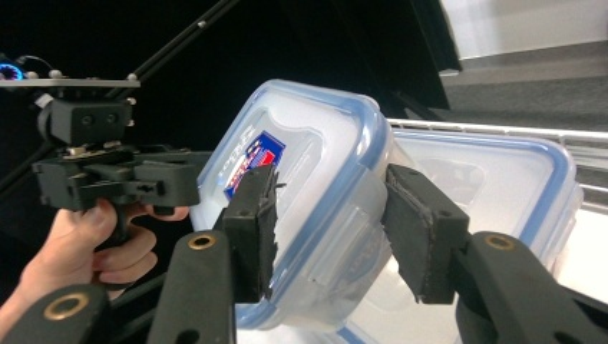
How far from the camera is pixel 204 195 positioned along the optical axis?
20.0cm

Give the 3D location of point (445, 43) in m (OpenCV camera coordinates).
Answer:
(0.752, -0.682, 1.633)

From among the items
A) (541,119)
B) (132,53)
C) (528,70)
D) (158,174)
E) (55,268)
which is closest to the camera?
(158,174)

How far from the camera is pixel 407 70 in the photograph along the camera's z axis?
1.33 metres

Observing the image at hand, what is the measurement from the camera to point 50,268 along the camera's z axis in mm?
207

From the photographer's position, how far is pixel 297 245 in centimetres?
9.8

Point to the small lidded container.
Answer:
(301, 194)

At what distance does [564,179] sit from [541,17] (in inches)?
64.80

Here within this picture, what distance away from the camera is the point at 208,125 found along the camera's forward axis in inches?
46.21

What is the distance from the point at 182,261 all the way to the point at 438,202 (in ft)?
0.20

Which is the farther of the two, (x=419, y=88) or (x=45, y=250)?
(x=419, y=88)

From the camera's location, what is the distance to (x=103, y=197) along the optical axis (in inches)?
7.11

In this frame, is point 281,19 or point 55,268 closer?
point 55,268

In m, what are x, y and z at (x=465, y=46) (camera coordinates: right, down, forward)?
(0.866, -0.673, 1.646)

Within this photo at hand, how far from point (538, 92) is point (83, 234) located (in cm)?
162.1

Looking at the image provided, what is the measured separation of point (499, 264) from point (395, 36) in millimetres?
1358

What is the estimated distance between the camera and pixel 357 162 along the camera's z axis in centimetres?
9.8

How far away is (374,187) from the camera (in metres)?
0.10
